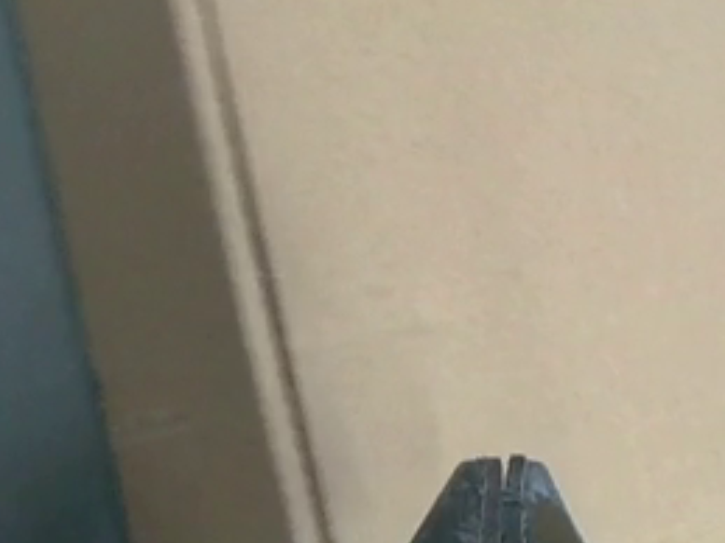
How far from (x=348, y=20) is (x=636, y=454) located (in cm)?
10.3

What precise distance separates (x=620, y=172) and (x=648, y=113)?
2.0cm

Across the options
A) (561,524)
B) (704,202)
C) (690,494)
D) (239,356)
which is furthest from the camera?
(704,202)

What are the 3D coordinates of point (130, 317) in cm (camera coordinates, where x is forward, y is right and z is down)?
(20.7, -4.2, 0.9)

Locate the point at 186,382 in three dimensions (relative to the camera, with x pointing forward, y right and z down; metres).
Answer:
(0.193, -0.030, 0.019)

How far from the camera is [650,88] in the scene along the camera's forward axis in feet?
0.804

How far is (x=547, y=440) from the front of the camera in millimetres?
204

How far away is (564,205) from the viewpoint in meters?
0.219

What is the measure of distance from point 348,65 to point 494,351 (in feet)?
0.187

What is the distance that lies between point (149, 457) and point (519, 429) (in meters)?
0.069

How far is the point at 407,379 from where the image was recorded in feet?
0.613

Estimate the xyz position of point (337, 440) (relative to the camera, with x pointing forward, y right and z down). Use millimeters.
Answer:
(176, -4, 27)

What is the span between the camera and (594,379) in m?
0.216

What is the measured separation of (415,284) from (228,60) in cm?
4.8

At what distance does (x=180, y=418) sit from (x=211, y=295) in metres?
0.028

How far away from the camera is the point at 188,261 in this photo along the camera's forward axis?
0.186 metres

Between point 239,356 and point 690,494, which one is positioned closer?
point 239,356

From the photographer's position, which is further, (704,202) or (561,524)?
(704,202)

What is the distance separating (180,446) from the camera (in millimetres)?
198

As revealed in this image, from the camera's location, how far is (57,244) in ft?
0.738

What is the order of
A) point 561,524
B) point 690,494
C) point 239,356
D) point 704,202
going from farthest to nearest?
point 704,202 > point 690,494 > point 239,356 > point 561,524

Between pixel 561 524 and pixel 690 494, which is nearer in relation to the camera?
pixel 561 524

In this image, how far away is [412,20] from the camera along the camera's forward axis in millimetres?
204
